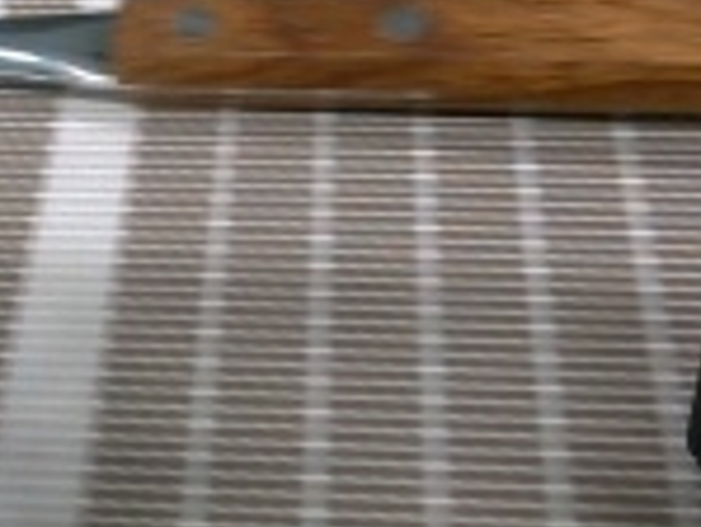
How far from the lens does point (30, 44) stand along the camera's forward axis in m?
0.14

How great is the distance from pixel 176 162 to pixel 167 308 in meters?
0.02

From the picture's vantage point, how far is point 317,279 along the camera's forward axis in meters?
0.12

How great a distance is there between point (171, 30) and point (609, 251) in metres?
0.06

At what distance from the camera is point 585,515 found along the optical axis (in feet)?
0.37

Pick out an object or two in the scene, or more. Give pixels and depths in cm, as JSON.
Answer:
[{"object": "fork", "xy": [138, 44], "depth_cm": 13.1}]

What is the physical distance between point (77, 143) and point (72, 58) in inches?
0.47

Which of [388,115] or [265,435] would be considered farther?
[388,115]

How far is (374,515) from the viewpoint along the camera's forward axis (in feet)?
0.36

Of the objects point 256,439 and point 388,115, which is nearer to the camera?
point 256,439

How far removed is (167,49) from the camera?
0.13 m

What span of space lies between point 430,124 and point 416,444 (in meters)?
0.04

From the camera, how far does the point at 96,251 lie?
0.12 metres

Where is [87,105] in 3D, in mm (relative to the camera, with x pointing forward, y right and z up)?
(136, -36, 22)

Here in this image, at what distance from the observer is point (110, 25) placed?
135 millimetres

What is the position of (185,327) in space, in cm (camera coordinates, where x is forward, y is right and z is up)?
(12.0, -2.0, -0.7)

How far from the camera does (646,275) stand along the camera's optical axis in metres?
0.13
